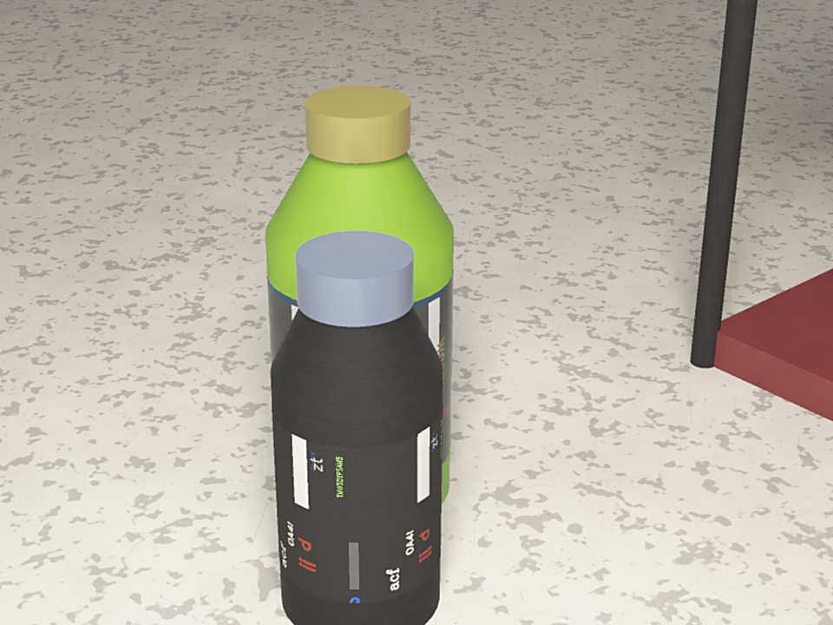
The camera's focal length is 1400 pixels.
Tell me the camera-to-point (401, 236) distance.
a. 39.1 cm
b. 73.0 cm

a.

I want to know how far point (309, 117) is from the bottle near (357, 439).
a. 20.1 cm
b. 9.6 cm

b.

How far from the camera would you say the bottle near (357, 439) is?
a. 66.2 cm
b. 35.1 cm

b.

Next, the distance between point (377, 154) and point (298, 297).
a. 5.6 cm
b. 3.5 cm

a.

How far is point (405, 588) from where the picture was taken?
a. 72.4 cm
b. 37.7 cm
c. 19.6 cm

b.

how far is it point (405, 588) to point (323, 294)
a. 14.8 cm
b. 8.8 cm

b.

